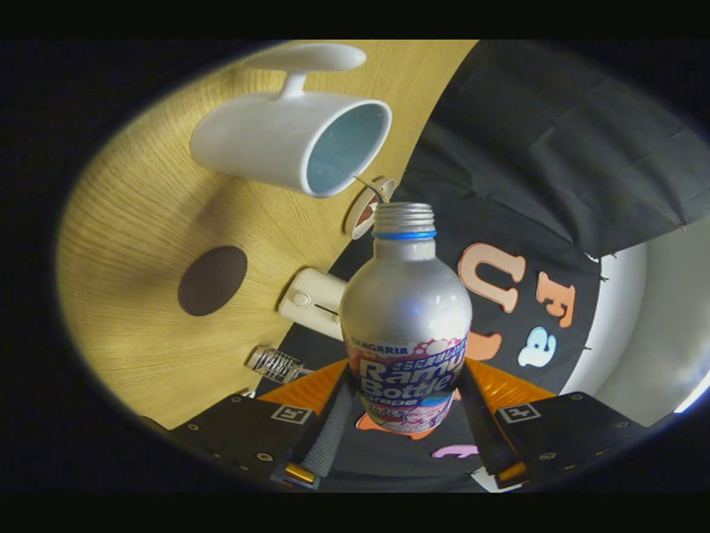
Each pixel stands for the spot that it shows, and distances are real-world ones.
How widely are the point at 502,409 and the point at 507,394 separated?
0.02 meters

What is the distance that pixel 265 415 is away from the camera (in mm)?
72

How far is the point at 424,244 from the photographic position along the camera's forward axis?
99 millimetres

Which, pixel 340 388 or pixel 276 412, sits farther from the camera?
pixel 340 388

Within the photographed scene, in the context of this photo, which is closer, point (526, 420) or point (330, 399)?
point (526, 420)

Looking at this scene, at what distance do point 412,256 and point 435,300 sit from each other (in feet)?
0.08

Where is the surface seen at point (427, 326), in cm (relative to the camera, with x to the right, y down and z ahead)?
(2.8, 2.8, 9.0)

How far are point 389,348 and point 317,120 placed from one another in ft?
0.39

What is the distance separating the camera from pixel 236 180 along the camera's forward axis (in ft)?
0.55

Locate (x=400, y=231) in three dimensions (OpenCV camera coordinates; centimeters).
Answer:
(1.8, -1.7, 9.7)

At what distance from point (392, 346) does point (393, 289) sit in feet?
0.09

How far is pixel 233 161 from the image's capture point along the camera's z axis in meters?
0.11

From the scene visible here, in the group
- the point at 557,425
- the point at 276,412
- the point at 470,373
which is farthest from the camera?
the point at 470,373

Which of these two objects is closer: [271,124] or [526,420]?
[526,420]

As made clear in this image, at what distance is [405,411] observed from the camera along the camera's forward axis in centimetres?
10.8

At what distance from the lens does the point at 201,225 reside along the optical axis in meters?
0.16

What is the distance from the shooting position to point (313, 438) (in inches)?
2.54

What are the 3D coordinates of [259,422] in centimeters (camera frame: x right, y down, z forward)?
(-4.0, 6.5, 6.7)

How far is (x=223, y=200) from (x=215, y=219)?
0.062 feet

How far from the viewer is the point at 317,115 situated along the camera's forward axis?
0.09m

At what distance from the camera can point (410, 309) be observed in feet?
0.30

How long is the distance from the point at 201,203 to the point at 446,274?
17.3 cm

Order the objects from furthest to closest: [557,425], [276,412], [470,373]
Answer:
[470,373] → [276,412] → [557,425]
